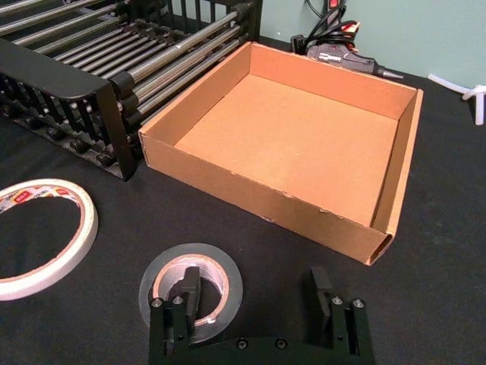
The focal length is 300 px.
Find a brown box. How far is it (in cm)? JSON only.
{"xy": [288, 145], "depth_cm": 29.3}
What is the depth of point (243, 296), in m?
0.19
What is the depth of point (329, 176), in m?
0.27
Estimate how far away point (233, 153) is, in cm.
28.2
